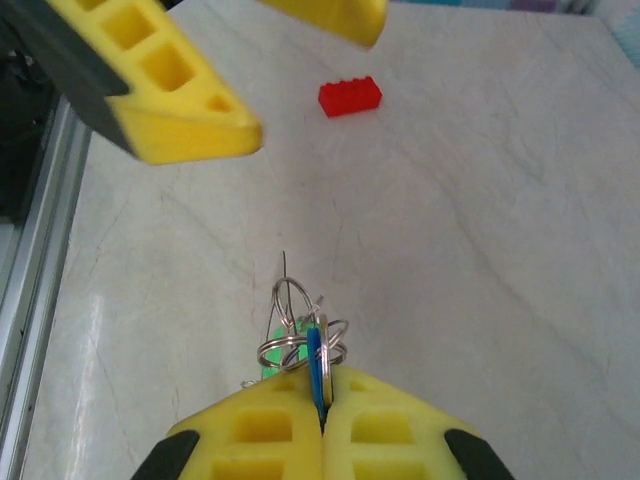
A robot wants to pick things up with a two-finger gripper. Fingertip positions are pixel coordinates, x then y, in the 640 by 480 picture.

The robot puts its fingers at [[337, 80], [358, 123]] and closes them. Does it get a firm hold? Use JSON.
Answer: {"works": true}

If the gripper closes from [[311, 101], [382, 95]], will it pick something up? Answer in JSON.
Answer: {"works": true}

